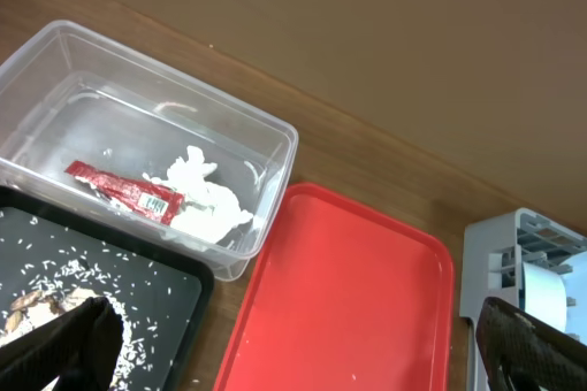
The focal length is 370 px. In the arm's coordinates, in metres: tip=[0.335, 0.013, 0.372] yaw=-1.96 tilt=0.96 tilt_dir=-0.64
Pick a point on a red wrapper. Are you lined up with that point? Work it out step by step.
Red wrapper: at (150, 199)
Spot straight below the gripper: (184, 354)
Error right in the picture ≈ -0.065 m
Error up in the picture ≈ 0.167 m
Picture right, in the arm's axes = (cos(yaw), sin(yaw)) = (cos(-1.96), sin(-1.96)) = (-0.379, -0.925)
Picture up, in the arm's axes = (-sin(yaw), cos(yaw)) = (0.925, -0.379)
Move = error right * picture right + error up * picture up = -0.065 * (-0.379, -0.925) + 0.167 * (0.925, -0.379) = (0.179, -0.003) m
Target = tip + move = (0.335, 0.013) + (0.179, -0.003) = (0.514, 0.010) m
Distance to move = sqrt(0.179^2 + (-0.003)^2) = 0.179 m
Lined up (within 0.02 m)? 0.179 >= 0.02, so no
